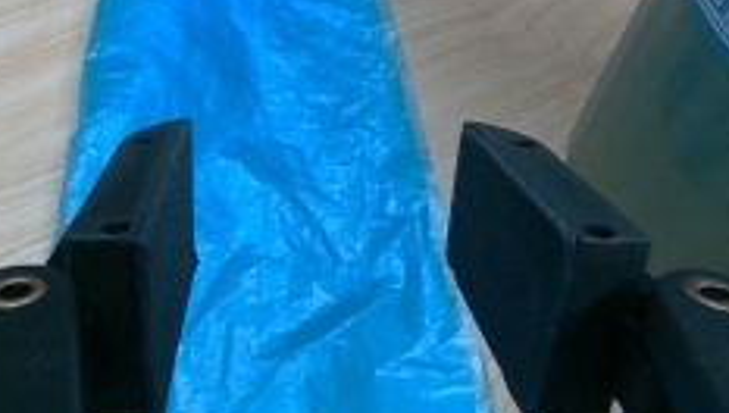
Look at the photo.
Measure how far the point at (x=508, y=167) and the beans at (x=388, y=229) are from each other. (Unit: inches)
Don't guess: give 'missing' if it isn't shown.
missing
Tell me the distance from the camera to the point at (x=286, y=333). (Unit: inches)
7.1 inches
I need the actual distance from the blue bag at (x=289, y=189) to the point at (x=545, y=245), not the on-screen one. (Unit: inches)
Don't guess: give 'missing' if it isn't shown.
5.3 inches
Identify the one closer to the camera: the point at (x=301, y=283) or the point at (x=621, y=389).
the point at (x=621, y=389)
